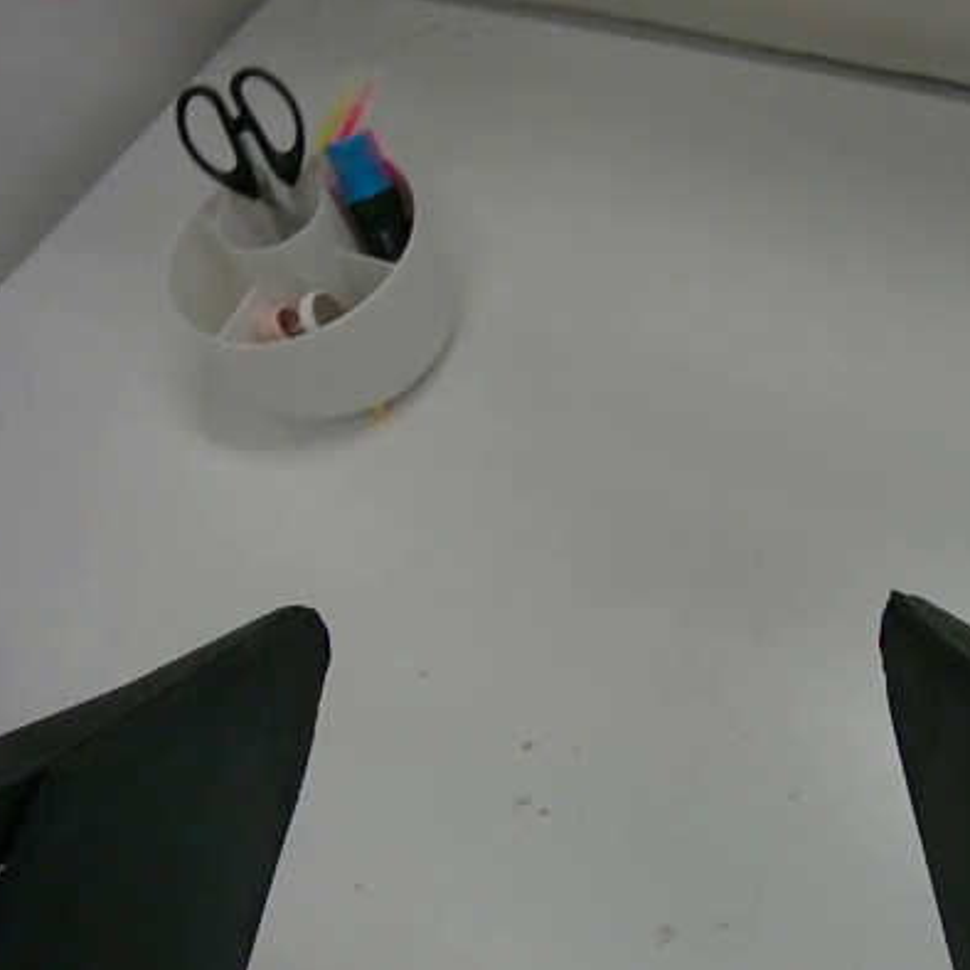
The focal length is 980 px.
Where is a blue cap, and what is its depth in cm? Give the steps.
Location: (353, 158)
Edge pixels: (342, 141), (370, 196)
Size in the image = √((370 - 342)² + (196 - 141)²) = 62 px
True size ≈ 3.2 cm
Distance from the camera = focal length × true size / size in the image = 980 × 3.2 / 62 = 50.6 cm
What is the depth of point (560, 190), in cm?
65.3
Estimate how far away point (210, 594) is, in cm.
54.5
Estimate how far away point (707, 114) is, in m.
0.666
